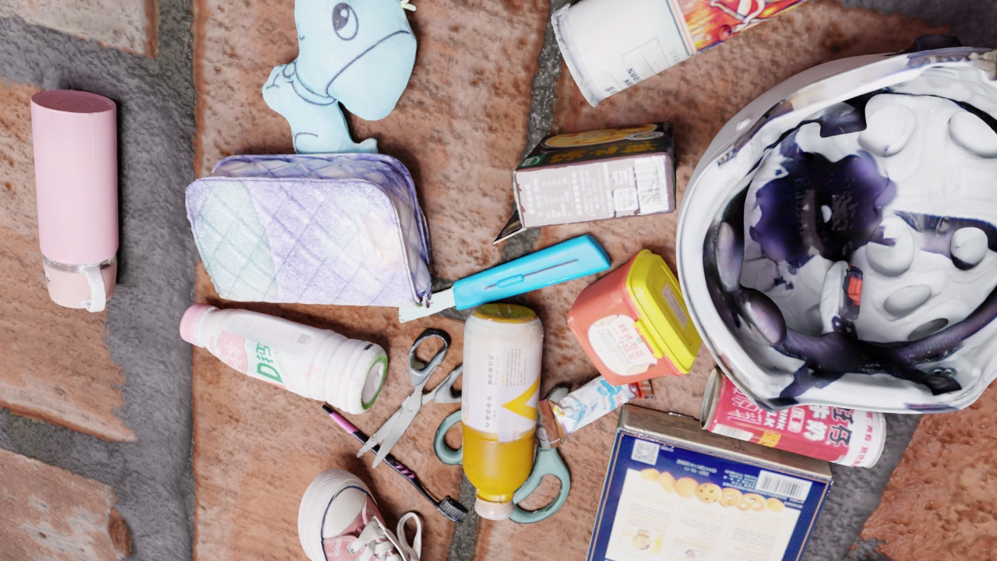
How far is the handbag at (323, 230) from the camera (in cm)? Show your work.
Edges: (191, 230), (428, 230)
Physical size ≈ 20.2 cm
Size in the image = 428 - 191 = 237 px
Focal length ≈ 710 px
Depth = focal length × physical size / size in the image = 710 × 20.2 / 237 = 60.5 cm
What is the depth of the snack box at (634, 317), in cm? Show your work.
Edges: (615, 269), (685, 374)
Physical size ≈ 10.1 cm
Size in the image = √((685 - 615)² + (374 - 269)²) = 126 px
Depth = focal length × physical size / size in the image = 710 × 10.1 / 126 = 56.9 cm
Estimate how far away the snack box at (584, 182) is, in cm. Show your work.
Edges: (494, 242), (671, 123)
Physical size ≈ 15.4 cm
Size in the image = √((671 - 494)² + (242 - 123)²) = 213 px
Depth = focal length × physical size / size in the image = 710 × 15.4 / 213 = 51.3 cm
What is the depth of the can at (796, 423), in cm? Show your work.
Edges: (703, 398), (884, 447)
Physical size ≈ 15.3 cm
Size in the image = √((884 - 703)² + (447 - 398)²) = 188 px
Depth = focal length × physical size / size in the image = 710 × 15.3 / 188 = 57.8 cm
